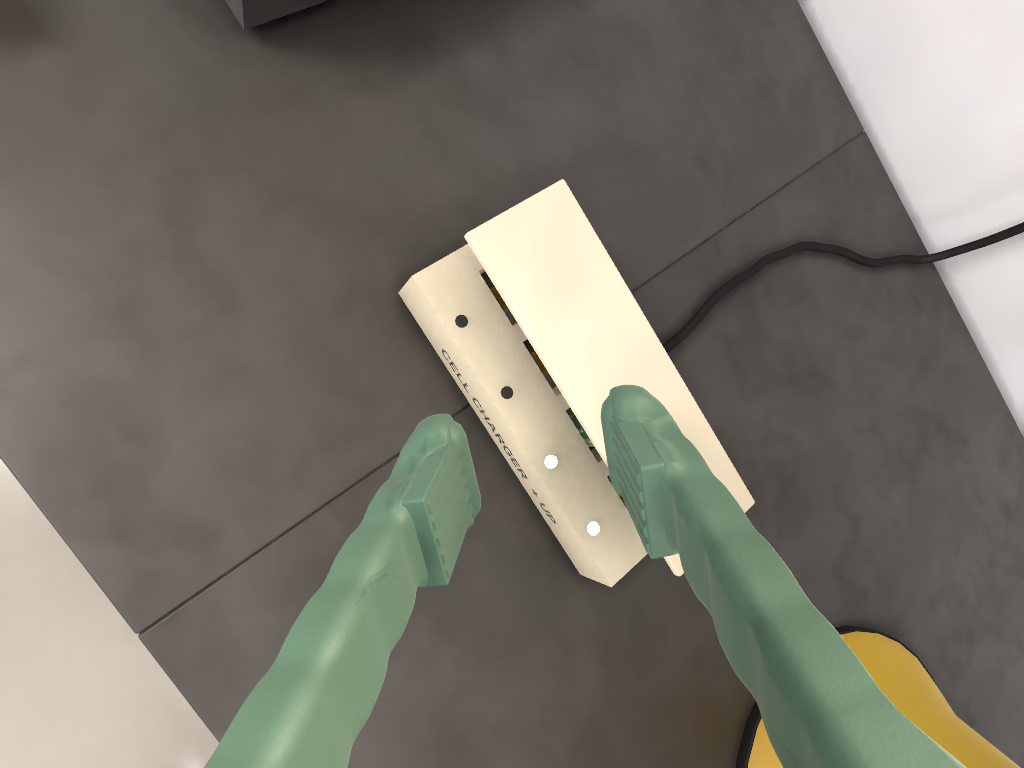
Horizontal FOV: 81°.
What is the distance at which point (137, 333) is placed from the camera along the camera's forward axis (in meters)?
0.253

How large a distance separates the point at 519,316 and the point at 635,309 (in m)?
0.055

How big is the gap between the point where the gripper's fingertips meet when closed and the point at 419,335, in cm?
14.0

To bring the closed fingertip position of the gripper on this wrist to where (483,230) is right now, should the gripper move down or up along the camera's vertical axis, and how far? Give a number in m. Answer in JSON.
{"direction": "up", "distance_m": 0.081}

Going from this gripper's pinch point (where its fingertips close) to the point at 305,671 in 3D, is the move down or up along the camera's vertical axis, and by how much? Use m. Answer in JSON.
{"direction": "down", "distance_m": 0.027}

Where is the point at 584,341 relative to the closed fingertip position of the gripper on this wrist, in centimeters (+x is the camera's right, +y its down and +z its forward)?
(2.3, -3.8, 7.8)

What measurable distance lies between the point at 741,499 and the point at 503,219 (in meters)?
0.164

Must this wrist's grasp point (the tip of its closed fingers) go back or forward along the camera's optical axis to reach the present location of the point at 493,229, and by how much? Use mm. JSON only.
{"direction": "forward", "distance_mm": 67}

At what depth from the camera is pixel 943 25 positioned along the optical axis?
377mm

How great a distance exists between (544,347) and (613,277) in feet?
0.153

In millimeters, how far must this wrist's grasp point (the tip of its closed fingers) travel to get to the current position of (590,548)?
124

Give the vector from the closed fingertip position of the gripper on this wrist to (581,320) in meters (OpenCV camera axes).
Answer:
(0.021, -0.047, 0.078)

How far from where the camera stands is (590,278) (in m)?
0.257

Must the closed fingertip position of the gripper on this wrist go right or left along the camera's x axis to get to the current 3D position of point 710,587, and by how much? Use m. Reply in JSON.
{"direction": "right", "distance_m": 0.029}

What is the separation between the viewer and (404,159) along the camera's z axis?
0.997 ft

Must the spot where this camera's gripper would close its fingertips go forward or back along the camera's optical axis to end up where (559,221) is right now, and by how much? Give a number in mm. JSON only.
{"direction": "forward", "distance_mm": 79}

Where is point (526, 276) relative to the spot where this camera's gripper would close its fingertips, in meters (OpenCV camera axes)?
(-0.002, -0.064, 0.071)

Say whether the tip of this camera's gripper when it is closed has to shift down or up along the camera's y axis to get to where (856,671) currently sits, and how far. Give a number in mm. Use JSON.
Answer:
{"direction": "down", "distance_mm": 18}

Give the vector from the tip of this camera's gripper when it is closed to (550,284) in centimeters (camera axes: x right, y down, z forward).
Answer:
(0.8, -6.1, 7.4)

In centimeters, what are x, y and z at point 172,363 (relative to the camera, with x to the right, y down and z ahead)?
(-14.4, -0.9, 25.7)
